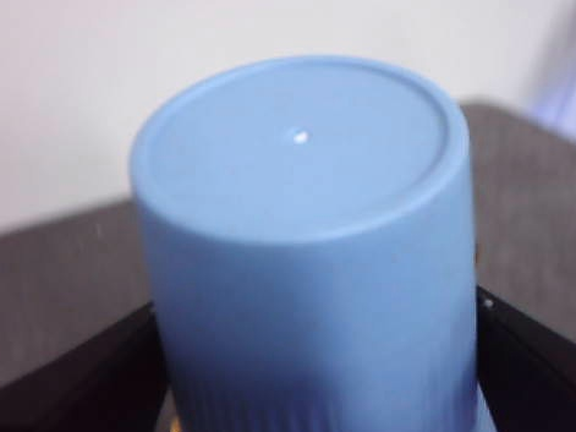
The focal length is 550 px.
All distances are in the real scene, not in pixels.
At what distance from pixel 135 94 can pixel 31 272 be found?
0.23m

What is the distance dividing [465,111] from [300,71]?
95.1 cm

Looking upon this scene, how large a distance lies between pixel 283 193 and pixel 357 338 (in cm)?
2.4

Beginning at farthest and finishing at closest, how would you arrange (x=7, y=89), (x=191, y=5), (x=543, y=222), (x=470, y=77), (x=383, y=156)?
(x=470, y=77)
(x=543, y=222)
(x=191, y=5)
(x=7, y=89)
(x=383, y=156)

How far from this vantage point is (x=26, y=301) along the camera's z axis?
23.51 inches

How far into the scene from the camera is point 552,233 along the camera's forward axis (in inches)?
27.77

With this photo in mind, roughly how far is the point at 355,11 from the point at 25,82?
1.447 ft

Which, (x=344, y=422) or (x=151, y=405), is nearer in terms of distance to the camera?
(x=344, y=422)

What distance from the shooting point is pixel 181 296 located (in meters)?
0.09

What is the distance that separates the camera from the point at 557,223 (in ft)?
2.37

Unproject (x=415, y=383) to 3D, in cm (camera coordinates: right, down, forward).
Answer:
(2.0, 2.7, 8.9)

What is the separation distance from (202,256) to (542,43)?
1.14m

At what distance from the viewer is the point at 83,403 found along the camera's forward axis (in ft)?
0.30

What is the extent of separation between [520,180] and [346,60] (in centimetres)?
77.5

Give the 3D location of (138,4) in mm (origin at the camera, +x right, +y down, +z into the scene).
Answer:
(-166, -237, 627)

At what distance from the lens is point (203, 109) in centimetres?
9.9

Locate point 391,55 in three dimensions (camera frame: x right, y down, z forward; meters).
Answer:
(0.164, -0.254, 0.862)

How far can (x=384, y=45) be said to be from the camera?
0.84 metres

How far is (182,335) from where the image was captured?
0.09m

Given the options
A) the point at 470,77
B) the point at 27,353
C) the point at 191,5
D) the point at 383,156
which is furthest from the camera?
the point at 470,77

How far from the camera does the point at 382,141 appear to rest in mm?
87

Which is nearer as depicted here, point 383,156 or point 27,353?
point 383,156

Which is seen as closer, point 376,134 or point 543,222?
point 376,134
